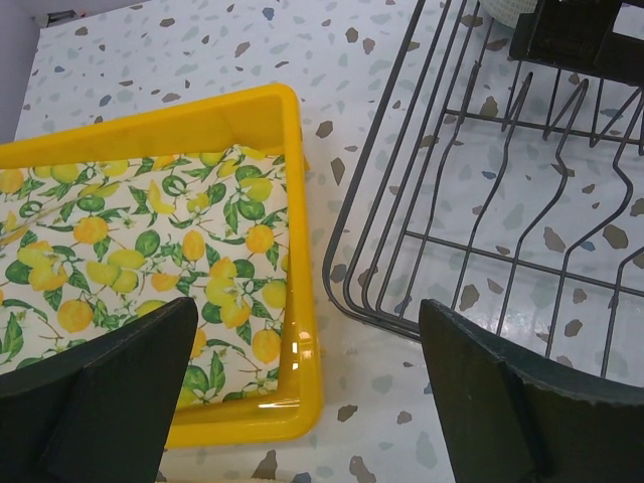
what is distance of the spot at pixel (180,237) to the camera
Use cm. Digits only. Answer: 30.9
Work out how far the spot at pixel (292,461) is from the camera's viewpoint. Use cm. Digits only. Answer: 26.0
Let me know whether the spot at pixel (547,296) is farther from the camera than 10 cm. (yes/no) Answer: Yes.
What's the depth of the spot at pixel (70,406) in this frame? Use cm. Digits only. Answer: 7.5
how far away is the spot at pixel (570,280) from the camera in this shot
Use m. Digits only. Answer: 0.268
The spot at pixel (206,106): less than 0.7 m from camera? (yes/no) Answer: Yes.
